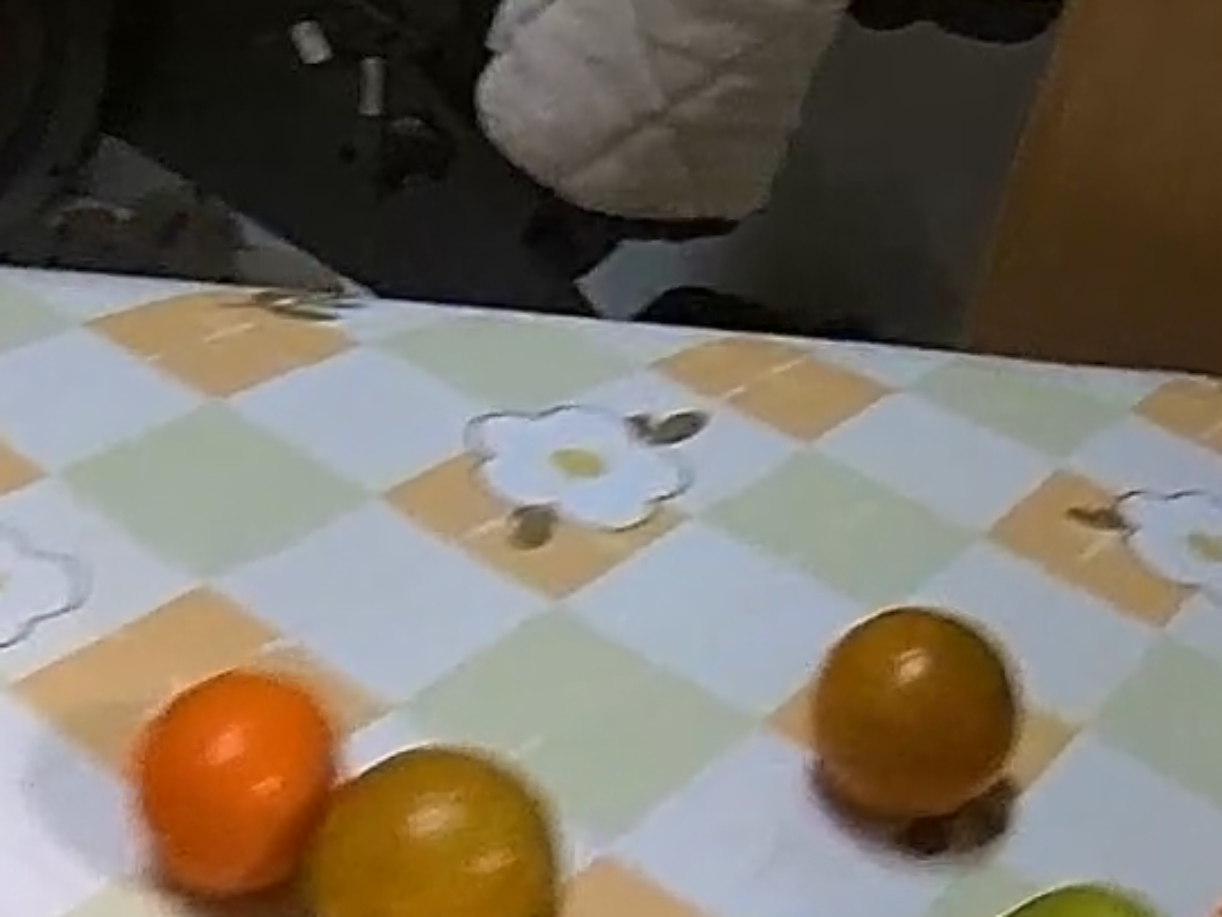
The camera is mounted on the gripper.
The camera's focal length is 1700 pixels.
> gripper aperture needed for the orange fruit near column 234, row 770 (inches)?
1.4
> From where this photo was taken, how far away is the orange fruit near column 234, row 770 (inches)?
11.2
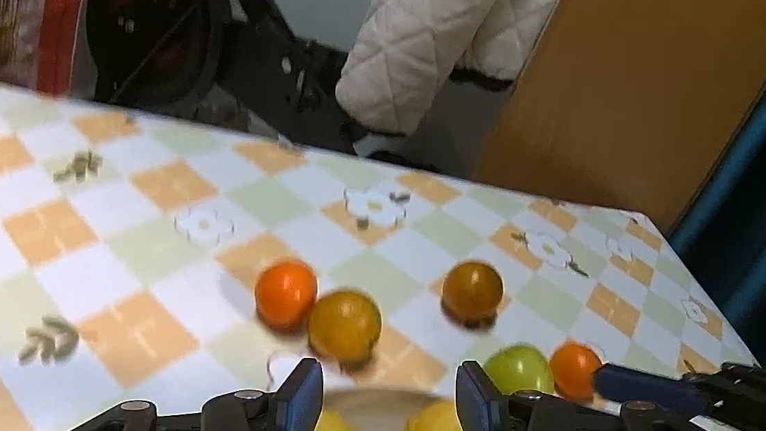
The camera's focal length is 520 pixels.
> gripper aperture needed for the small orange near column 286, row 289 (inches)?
1.4
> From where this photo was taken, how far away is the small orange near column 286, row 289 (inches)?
11.8
